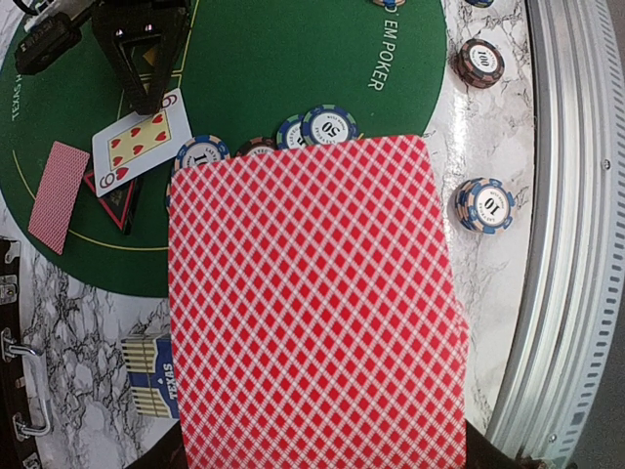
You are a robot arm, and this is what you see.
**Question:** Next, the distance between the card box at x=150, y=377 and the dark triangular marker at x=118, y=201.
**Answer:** 134 millimeters

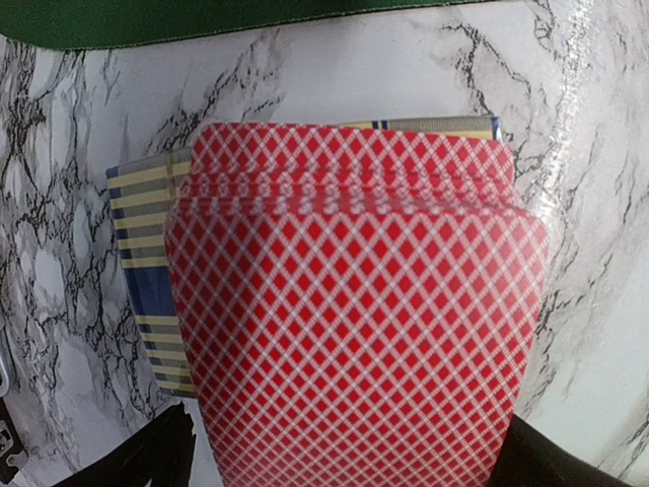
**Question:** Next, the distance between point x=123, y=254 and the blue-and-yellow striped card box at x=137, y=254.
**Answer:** 5 millimeters

